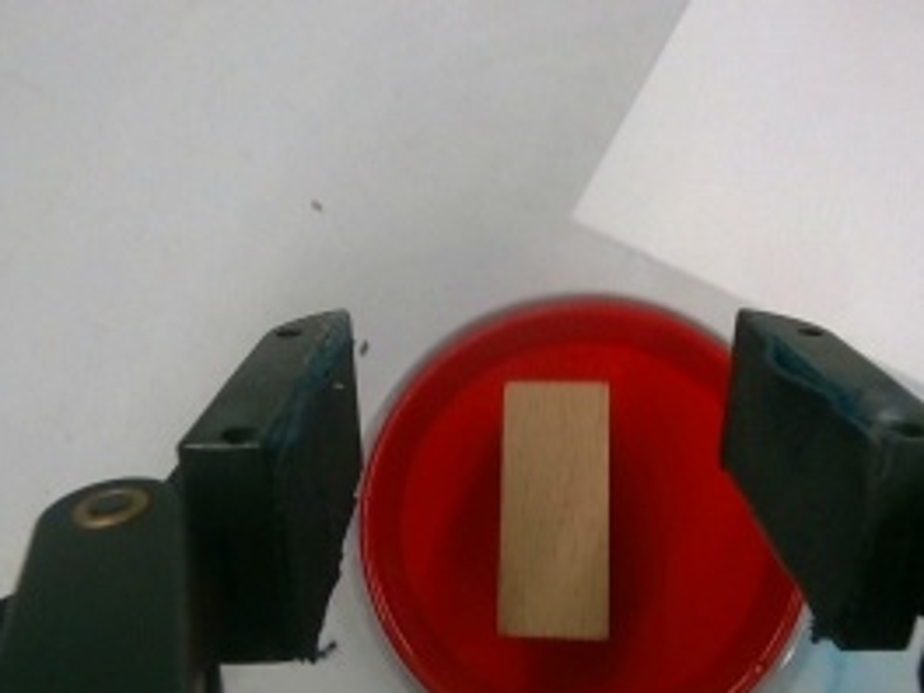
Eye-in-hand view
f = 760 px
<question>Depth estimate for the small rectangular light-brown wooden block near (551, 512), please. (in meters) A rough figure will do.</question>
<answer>0.11 m</answer>
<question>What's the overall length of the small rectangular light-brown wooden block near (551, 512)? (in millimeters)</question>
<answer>35 mm</answer>
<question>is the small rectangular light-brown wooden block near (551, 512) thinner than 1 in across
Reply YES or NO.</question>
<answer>YES</answer>
